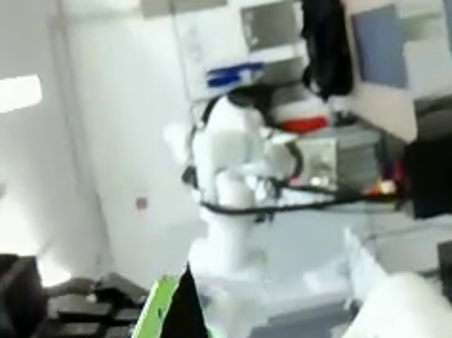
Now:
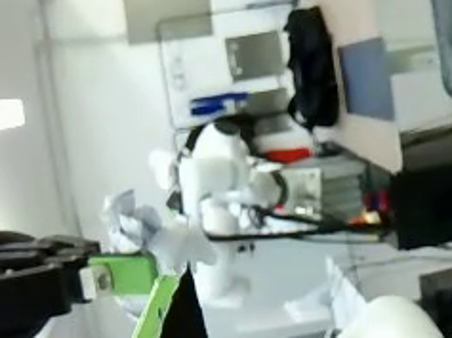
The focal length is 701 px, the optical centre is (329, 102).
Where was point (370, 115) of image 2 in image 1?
[385, 83]
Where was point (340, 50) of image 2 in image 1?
[353, 18]
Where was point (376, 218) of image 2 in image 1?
[392, 188]
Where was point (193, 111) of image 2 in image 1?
[209, 83]
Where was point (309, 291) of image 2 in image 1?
[328, 261]
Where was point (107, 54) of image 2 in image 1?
[122, 28]
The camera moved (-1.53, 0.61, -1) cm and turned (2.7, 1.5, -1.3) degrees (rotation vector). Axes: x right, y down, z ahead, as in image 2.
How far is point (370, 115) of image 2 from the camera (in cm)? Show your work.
Match in image 1: (385, 83)
Lens distortion: small
Without the rotation = (385, 83) rotated by (-2.7, -1.5, 1.3) degrees = (367, 117)
Parallax in x = 367 − 370 = -3 px, too small to triangulate
Estimated depth ≈ 216.1 cm
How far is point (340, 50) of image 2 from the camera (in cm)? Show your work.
Match in image 1: (353, 18)
Lens distortion: small
Without the rotation = (353, 18) rotated by (-2.7, -1.5, 1.3) degrees = (336, 52)
Parallax in x = 336 − 340 = -4 px, too small to triangulate
Estimated depth ≈ 238.1 cm
